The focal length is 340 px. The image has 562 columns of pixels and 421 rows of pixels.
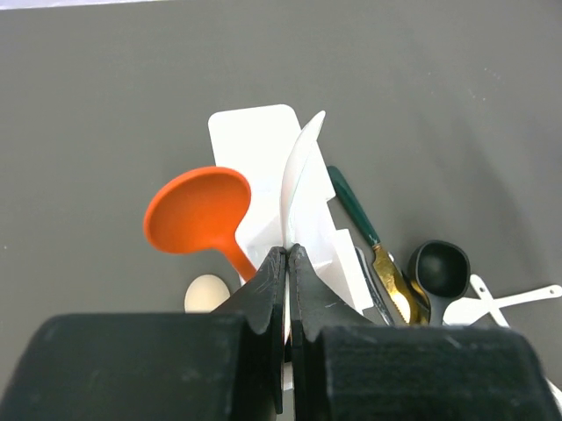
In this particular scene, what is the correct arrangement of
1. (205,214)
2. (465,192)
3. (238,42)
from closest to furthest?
(205,214) < (465,192) < (238,42)

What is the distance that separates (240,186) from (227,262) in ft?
0.518

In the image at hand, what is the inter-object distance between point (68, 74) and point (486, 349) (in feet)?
1.303

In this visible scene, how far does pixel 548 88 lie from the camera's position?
407mm

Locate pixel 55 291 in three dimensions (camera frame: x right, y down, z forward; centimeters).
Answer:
(-16.8, 5.9, 24.8)

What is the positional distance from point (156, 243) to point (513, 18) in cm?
55.1

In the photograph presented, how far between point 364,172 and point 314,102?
9.1 centimetres

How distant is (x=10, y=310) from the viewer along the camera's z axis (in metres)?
0.240

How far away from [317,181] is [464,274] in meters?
0.163

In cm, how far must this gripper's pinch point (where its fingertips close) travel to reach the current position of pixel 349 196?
16.6

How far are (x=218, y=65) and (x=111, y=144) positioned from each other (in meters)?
0.135

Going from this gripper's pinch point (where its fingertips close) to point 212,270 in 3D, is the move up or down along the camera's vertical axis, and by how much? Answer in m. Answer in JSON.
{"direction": "down", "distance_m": 0.028}

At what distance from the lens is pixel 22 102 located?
0.306 metres

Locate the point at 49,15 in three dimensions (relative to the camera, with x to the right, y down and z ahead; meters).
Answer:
(-0.243, -0.202, 0.350)

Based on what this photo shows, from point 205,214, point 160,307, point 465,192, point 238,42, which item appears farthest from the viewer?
point 238,42

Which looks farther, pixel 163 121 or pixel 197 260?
pixel 163 121

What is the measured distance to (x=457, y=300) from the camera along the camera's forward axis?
0.260 meters

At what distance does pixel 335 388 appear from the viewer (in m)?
0.031

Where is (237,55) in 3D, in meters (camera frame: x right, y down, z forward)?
(-0.051, -0.165, 0.361)

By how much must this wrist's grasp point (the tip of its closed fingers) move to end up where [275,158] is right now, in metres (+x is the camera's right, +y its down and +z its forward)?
(-0.007, -0.049, 0.045)

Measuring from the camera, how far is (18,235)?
0.260 meters

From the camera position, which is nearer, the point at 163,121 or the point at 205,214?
the point at 205,214

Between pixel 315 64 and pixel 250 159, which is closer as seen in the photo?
pixel 250 159

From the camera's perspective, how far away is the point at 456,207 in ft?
1.058

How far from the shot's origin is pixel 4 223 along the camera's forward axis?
263 mm

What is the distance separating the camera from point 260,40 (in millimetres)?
375

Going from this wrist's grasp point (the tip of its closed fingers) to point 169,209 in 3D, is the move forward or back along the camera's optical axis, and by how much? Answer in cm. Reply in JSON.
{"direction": "back", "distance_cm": 3.3}
